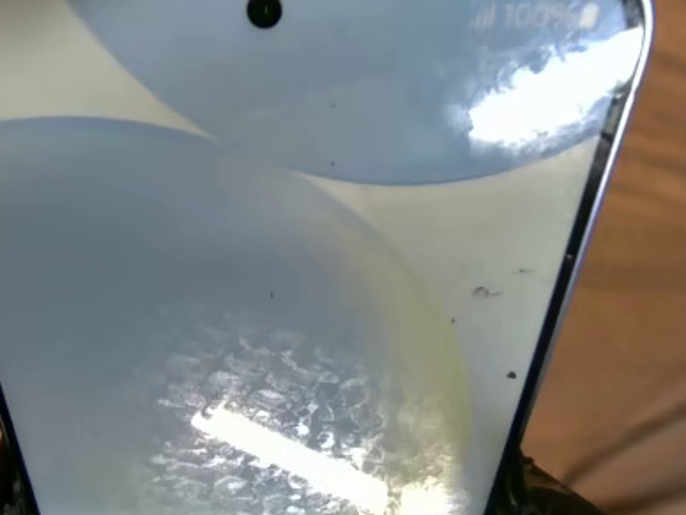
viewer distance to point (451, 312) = 7.4 cm.
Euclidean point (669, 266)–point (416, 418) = 15.0 cm.
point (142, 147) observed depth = 6.0 cm.
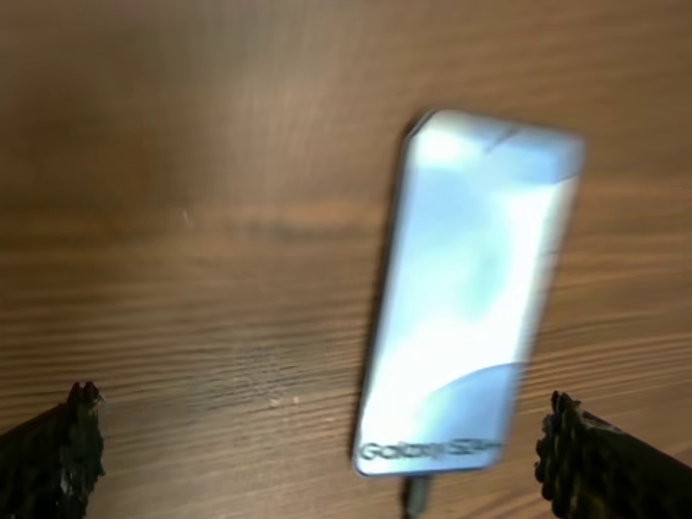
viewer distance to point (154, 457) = 18.6 cm.
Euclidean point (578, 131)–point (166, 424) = 21.6 cm.
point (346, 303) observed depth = 19.6 cm.
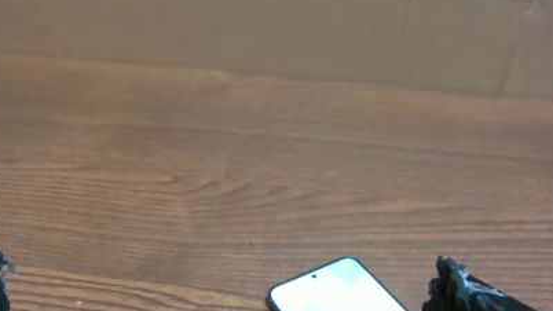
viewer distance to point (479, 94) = 62.8 cm.
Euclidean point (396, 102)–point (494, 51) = 15.1 cm.
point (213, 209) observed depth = 37.0 cm.
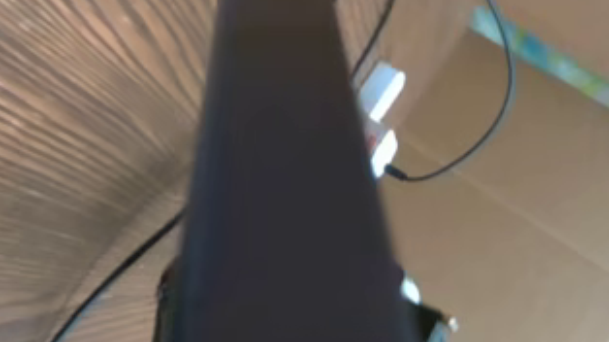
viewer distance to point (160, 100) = 28.4 cm.
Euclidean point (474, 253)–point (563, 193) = 16.3 cm.
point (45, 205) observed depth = 25.2 cm.
